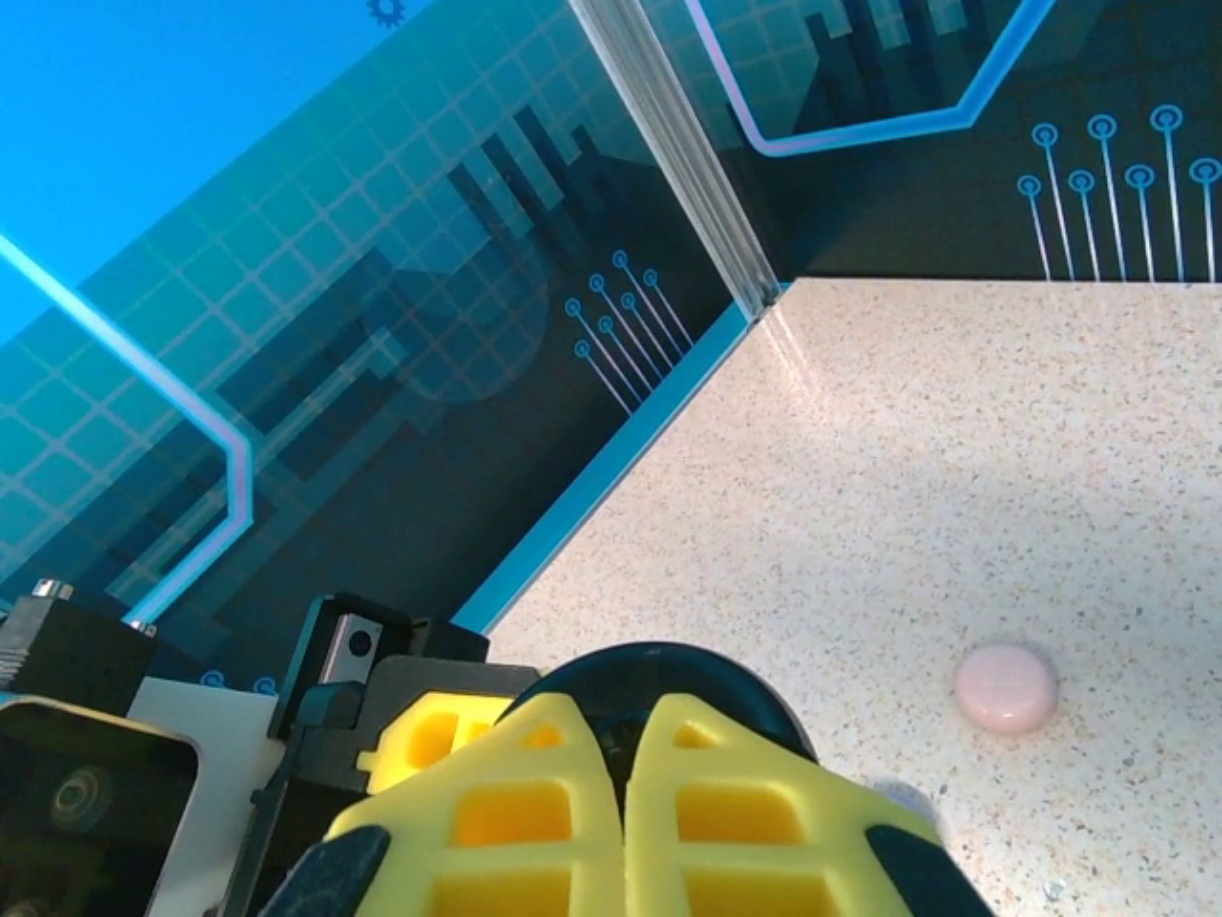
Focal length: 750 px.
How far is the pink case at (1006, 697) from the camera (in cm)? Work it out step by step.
Actual span ~ 5.0 cm
Edge pixels: (1006, 640), (1006, 734)
Span in the image = 734 - 640 = 94 px
Depth = focal length * actual span / span in the image = 750 * 5.0 / 94 = 39.9 cm
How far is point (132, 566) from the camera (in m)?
0.570
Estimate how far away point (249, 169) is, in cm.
56.1
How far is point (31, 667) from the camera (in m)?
0.117
